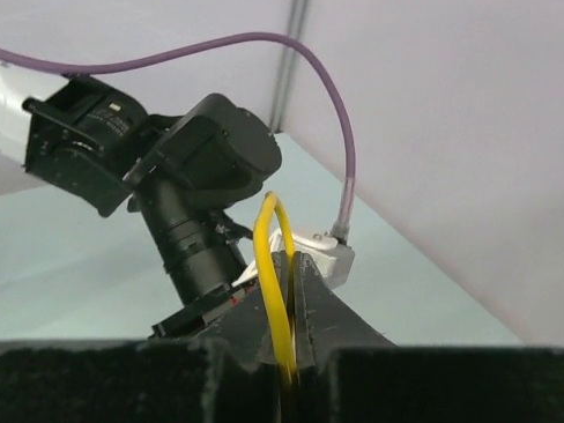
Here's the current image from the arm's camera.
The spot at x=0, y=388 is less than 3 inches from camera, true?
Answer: Yes.
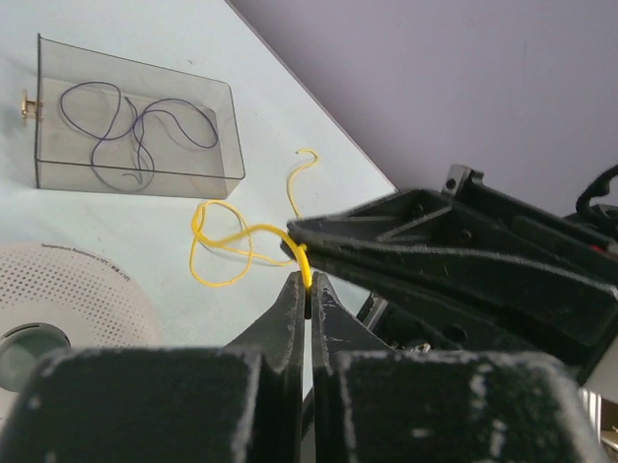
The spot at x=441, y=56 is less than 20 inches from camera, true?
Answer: No.
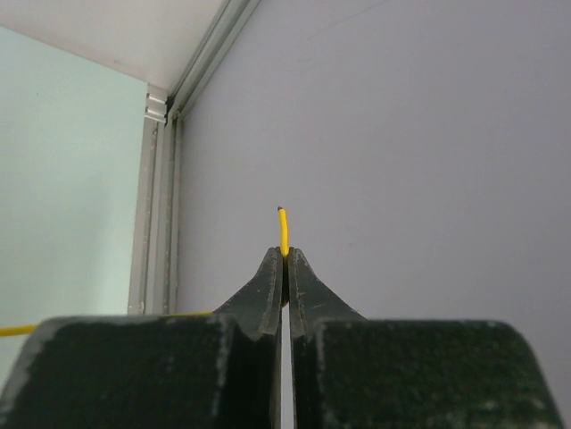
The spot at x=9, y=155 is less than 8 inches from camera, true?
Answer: No.
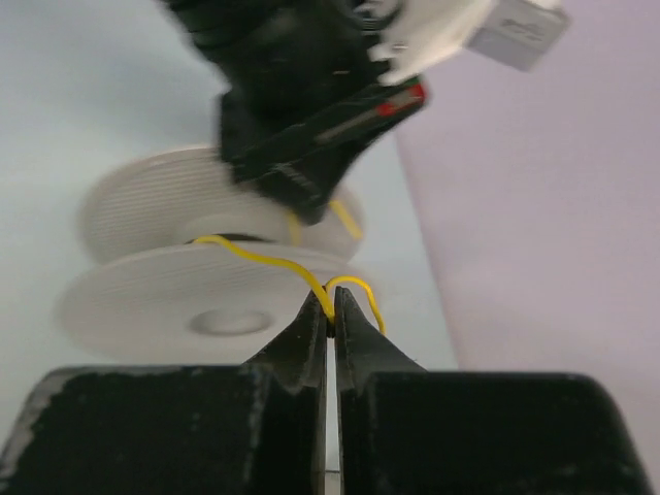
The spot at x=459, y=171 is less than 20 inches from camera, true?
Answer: No.
